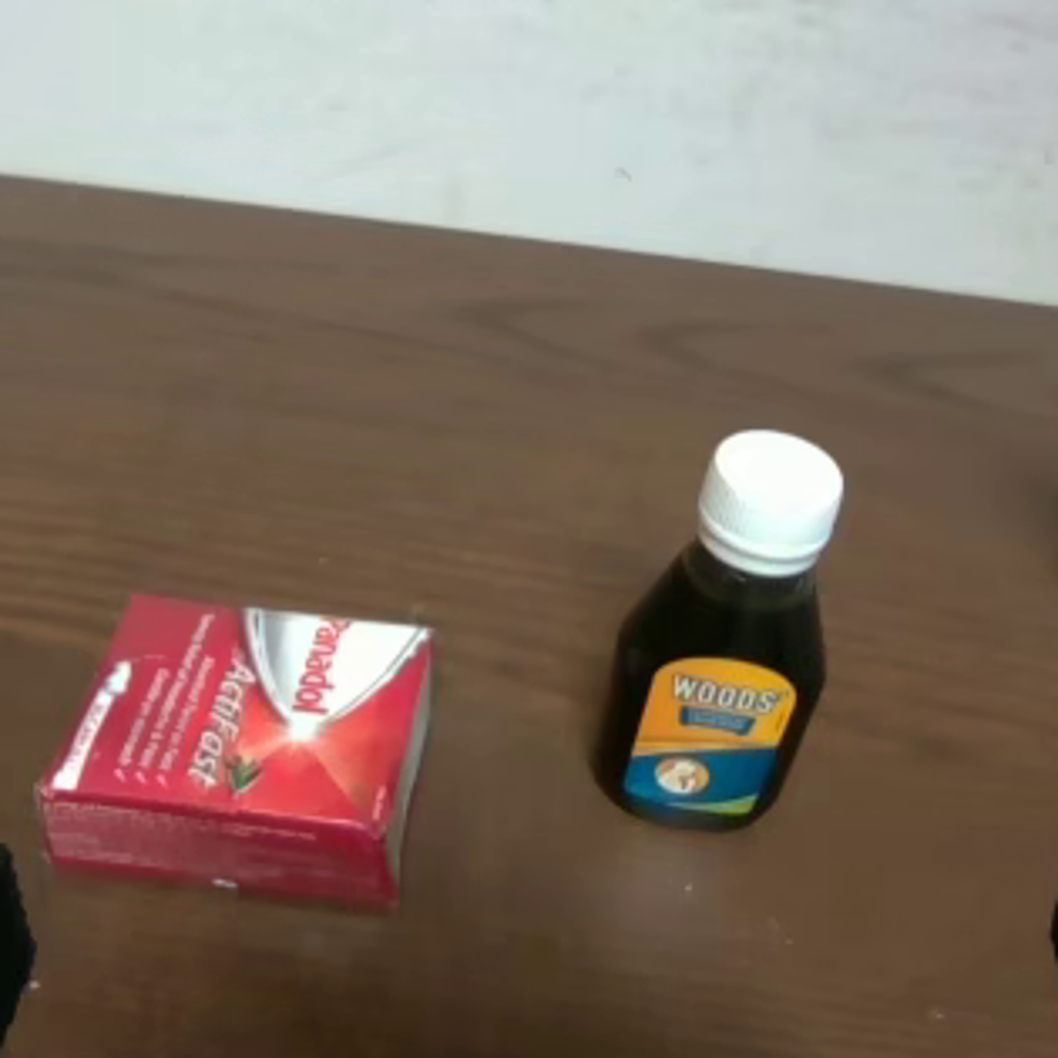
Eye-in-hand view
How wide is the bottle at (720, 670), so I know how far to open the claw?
46mm
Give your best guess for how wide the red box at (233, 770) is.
83mm
